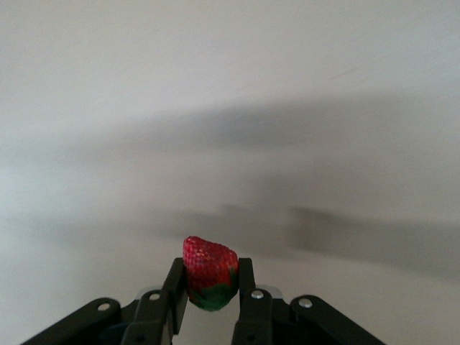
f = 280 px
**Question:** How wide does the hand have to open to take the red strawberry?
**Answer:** about 2.6 cm

